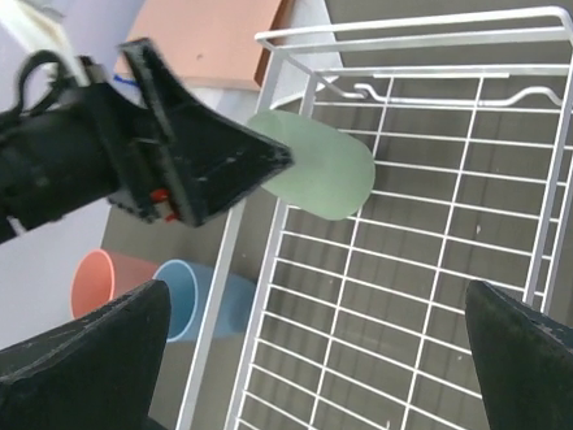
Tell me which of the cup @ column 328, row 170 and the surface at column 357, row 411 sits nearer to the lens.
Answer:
the cup @ column 328, row 170
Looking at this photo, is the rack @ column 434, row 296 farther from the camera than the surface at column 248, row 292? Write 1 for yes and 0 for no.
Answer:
0
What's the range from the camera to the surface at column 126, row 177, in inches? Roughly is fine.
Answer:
Somewhere near 11 in.
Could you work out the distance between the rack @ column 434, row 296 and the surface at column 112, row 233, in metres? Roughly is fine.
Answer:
Roughly 0.54 m in a straight line.
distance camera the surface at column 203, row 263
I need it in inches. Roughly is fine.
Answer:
That's 25 in.
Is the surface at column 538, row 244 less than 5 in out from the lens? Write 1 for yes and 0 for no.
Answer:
0
